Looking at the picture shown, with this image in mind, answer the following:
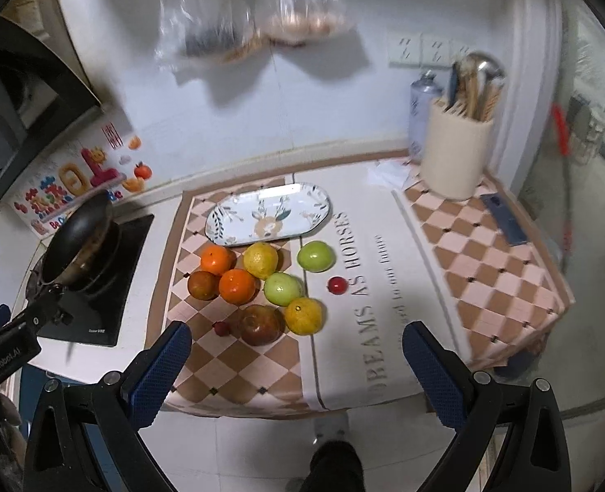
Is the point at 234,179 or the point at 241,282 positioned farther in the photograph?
the point at 234,179

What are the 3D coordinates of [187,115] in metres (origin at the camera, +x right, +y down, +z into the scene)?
(-0.274, -0.315, 0.507)

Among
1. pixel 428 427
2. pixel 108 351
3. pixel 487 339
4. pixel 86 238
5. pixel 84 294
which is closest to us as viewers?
pixel 487 339

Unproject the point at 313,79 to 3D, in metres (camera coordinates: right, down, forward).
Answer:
(0.026, -0.371, 0.477)

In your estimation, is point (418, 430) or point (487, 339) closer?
point (487, 339)

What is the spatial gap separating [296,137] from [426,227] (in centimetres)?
37.7

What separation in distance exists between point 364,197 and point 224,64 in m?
0.42

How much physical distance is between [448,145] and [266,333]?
477mm

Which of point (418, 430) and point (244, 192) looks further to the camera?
point (418, 430)

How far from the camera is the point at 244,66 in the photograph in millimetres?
435

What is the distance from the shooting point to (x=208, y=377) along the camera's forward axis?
355mm

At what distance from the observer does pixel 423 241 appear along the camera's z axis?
45.1 centimetres

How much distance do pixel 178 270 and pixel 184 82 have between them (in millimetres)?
428

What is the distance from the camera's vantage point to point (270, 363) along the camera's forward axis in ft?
1.18

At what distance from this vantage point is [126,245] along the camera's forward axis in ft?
1.94

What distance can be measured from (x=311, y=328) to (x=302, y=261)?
122mm

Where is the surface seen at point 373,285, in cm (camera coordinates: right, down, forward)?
(12.0, 6.7, 41.5)

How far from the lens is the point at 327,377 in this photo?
1.098 ft

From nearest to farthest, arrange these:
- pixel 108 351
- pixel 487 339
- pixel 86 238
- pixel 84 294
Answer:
pixel 487 339
pixel 108 351
pixel 84 294
pixel 86 238

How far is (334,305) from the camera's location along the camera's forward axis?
406 millimetres

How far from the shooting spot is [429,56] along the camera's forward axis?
0.41 m

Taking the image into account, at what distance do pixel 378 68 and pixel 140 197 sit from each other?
2.469ft

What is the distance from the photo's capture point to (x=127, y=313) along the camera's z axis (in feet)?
1.49
